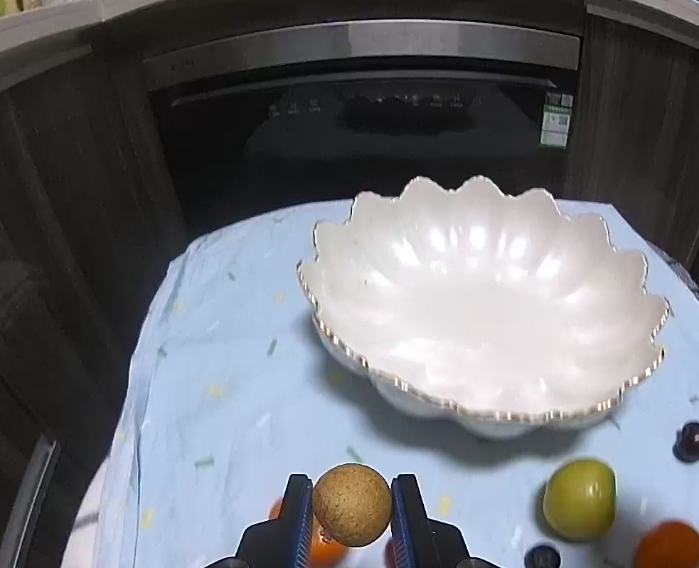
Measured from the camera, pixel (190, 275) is 0.431 m away.
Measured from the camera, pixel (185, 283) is 0.420 m away.
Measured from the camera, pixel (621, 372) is 0.256 m away.
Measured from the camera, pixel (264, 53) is 0.503 m away.
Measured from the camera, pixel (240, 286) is 0.410 m away.
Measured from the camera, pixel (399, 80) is 0.529 m away.
